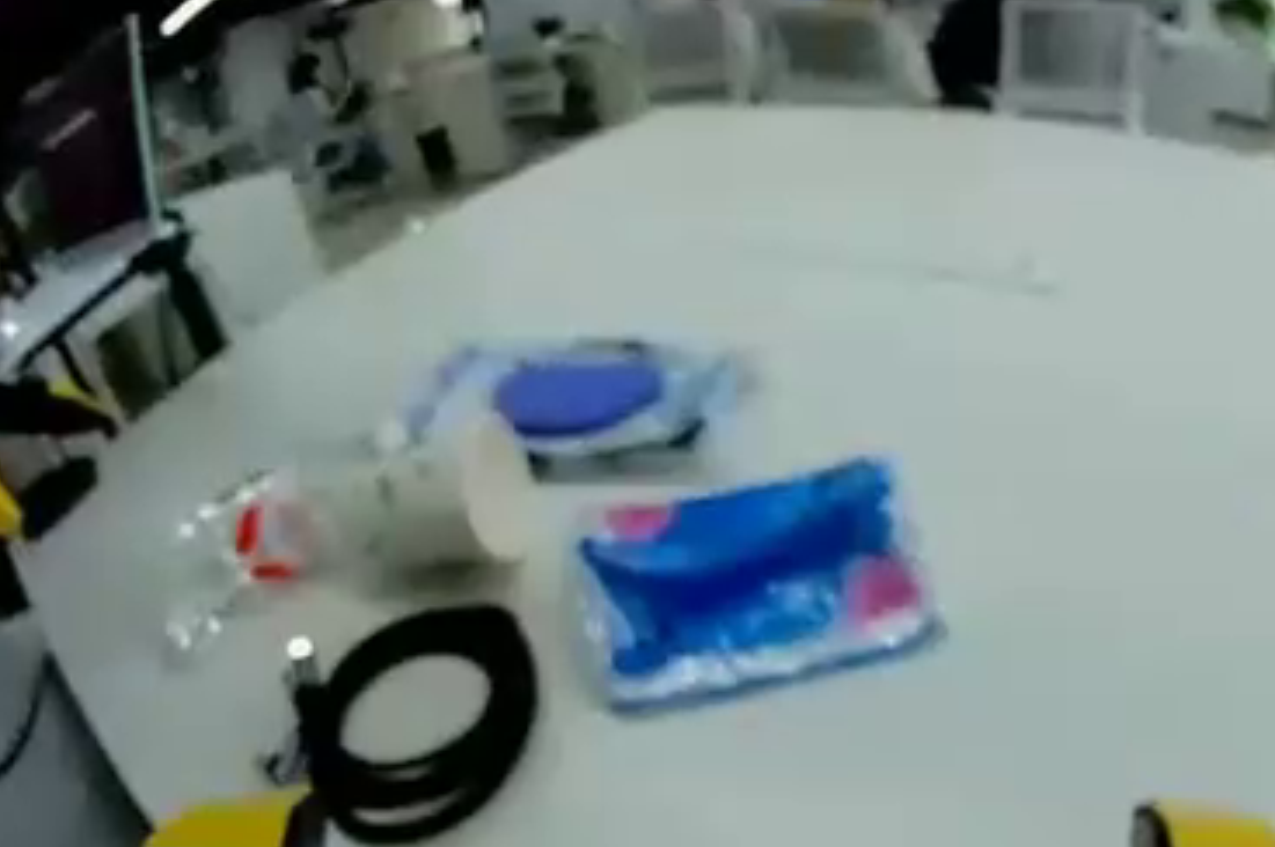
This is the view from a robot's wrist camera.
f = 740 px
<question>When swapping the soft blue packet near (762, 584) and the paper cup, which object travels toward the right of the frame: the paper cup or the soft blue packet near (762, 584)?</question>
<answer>the paper cup</answer>
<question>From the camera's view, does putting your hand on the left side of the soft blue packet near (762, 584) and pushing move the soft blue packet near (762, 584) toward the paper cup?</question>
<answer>no</answer>
